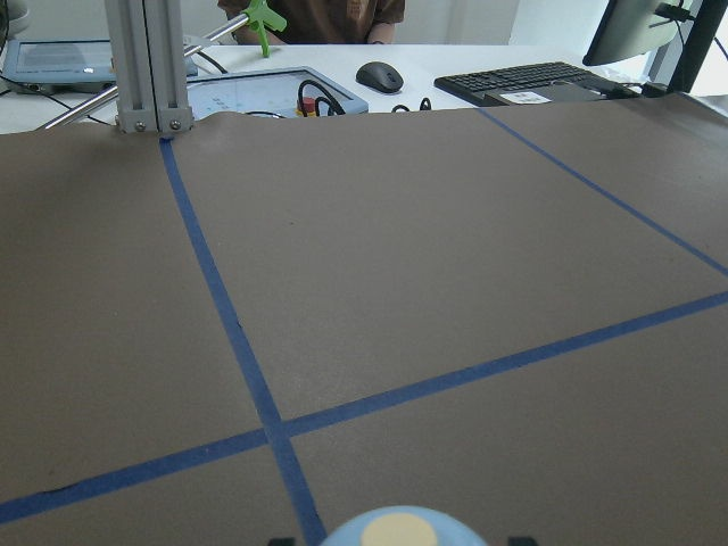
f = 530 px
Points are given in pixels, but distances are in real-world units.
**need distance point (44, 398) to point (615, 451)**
29.4 cm.

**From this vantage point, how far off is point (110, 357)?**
28.9 cm.

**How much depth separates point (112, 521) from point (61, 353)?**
6.9 cm.

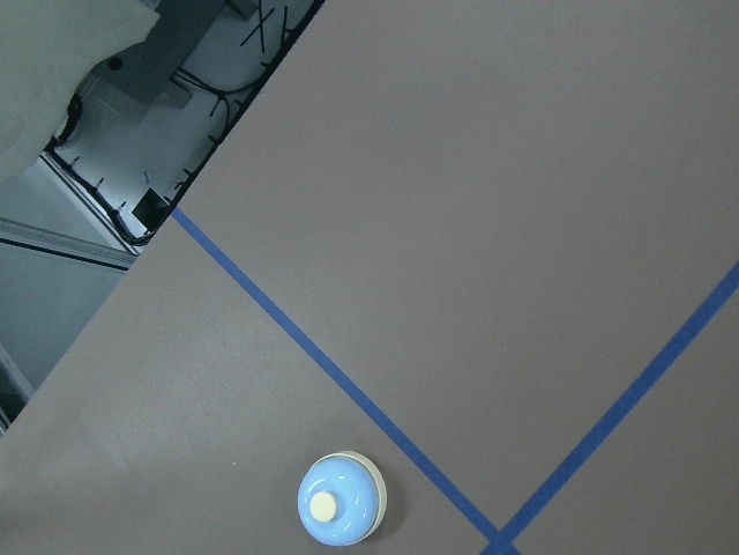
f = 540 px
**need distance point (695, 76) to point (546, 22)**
12.5 cm.

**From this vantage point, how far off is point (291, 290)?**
47.5 cm.

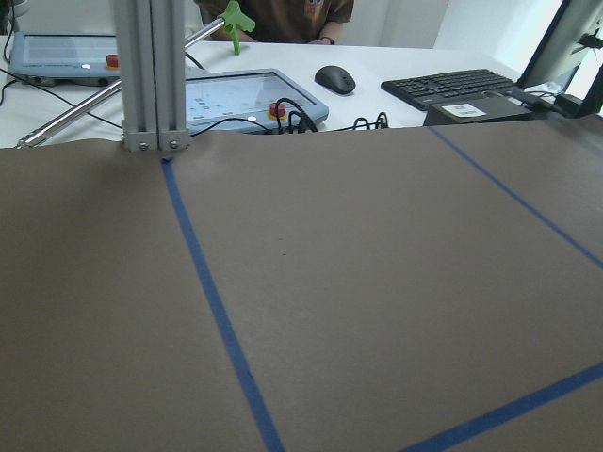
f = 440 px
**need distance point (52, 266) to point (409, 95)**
72.7 cm.

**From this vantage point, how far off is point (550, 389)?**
29.7 cm.

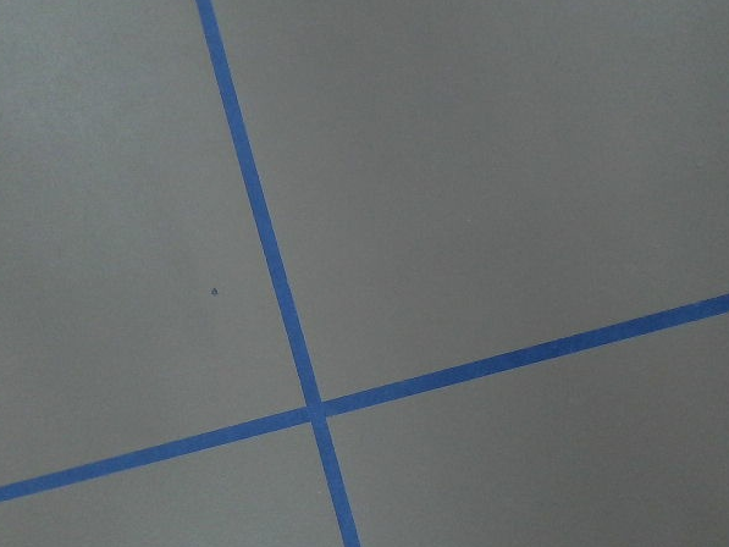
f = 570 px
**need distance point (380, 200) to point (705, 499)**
26.5 cm.

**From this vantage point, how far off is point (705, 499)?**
32.9 cm.

